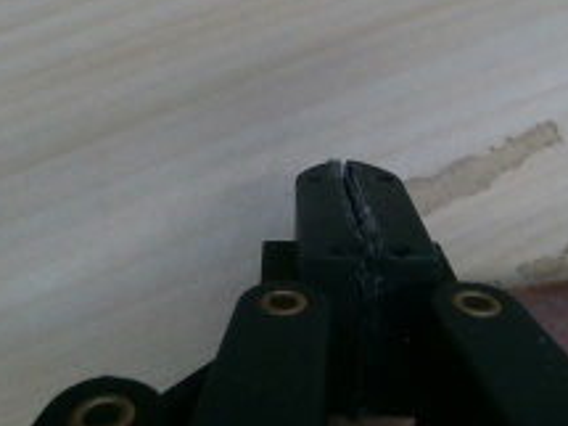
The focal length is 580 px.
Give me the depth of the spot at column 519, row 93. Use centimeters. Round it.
13cm
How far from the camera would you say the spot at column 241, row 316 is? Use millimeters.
70mm
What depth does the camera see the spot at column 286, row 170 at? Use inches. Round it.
5in
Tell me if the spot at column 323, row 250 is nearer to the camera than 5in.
yes
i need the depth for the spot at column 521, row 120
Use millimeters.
126mm
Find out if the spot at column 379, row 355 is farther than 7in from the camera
no
